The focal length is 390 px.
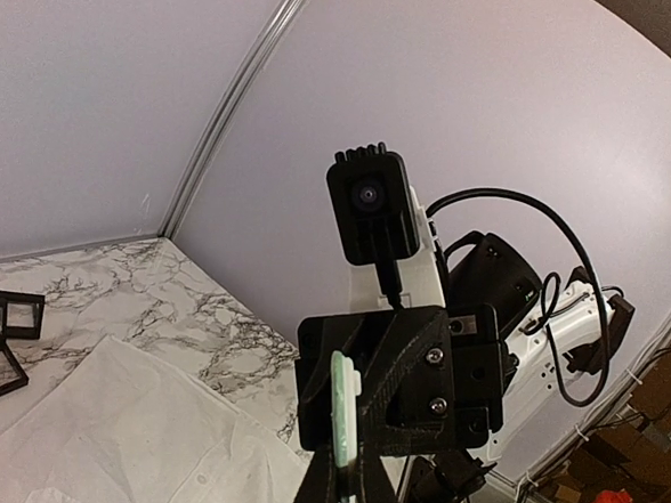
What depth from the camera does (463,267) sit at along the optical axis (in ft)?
0.815

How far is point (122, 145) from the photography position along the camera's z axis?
0.613 meters

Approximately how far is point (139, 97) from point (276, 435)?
606mm

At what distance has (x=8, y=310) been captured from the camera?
401 millimetres

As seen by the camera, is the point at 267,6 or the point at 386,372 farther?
the point at 267,6

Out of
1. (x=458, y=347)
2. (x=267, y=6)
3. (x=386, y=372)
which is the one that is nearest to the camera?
(x=386, y=372)

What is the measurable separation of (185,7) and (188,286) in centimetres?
52.8

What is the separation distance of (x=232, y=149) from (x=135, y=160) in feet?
0.738

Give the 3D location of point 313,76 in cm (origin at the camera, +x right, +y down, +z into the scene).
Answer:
(-4.7, -35.9, 73.8)

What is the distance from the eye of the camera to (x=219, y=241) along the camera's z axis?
0.849m

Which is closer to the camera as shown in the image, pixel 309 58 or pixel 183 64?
pixel 183 64

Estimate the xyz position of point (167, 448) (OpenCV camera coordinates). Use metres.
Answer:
(-0.207, 0.239, 0.398)

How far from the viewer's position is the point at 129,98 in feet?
1.849

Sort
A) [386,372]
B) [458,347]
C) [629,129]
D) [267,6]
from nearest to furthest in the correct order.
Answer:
[386,372], [458,347], [629,129], [267,6]

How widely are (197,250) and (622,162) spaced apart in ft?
3.030

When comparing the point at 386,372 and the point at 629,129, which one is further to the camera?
the point at 629,129

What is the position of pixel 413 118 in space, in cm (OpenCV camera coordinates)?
(14.6, -25.1, 68.5)

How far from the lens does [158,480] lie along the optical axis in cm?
35.1

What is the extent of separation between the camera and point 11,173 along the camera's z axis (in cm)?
43.0

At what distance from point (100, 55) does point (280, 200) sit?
452mm

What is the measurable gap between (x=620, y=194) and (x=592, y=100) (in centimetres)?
18.1

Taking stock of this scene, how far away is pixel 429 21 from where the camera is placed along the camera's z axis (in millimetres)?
649

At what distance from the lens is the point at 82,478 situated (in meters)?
0.296
